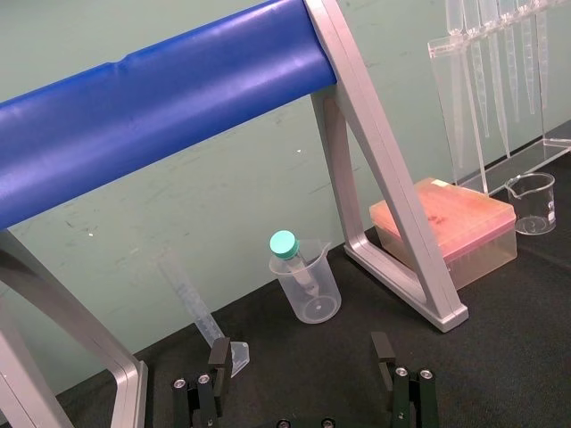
Input: what is distance of the spot at pixel (x=291, y=48) to the camera
(in cm) A rough figure will do. Reply in plain English.
Output: Relative to the camera, the spot at pixel (x=291, y=48) sits at a depth of 25 cm.
Input: Which is farther out, the spot at pixel (x=319, y=259) or the spot at pixel (x=125, y=269)? Reply in plain English.
Output: Of the spot at pixel (x=319, y=259) and the spot at pixel (x=125, y=269), the camera is farther from the spot at pixel (x=125, y=269).
Input: distance camera the spot at pixel (x=532, y=123)
(in cm) A rough figure will do. Reply in plain English.
Output: Looking through the camera, the spot at pixel (x=532, y=123) is about 79 cm away.
Input: Guess how far the spot at pixel (x=352, y=271) is from the lens. (in cm) A rough figure will do. Reply in plain English.
Output: The spot at pixel (x=352, y=271) has a depth from the camera of 39 cm.
Input: Of the spot at pixel (x=210, y=410) and the spot at pixel (x=524, y=224), which sits deeper in the scene? Reply in plain English.
Output: Of the pair the spot at pixel (x=210, y=410) and the spot at pixel (x=524, y=224), the one farther out is the spot at pixel (x=524, y=224).
